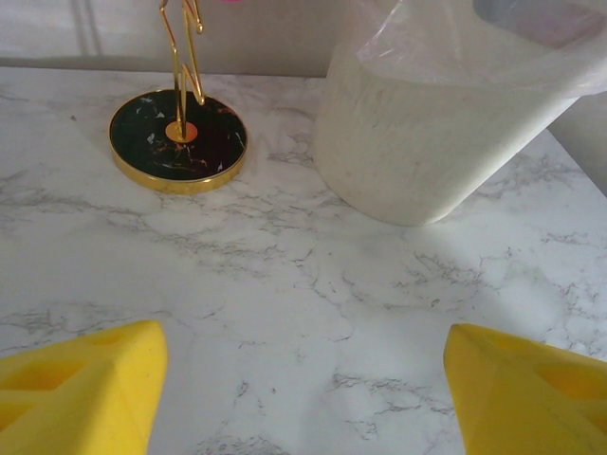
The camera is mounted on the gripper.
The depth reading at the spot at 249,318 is 34.6 centimeters.
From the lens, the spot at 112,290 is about 32.9 centimeters away.
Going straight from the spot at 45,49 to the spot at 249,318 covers 42.9 centimeters.
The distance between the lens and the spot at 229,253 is 37.9 centimeters.
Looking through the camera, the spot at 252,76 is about 55.2 centimeters away.
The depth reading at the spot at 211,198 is 41.1 centimeters.
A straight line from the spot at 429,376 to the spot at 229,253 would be 23.0 centimeters long.
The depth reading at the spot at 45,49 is 46.3 centimeters.
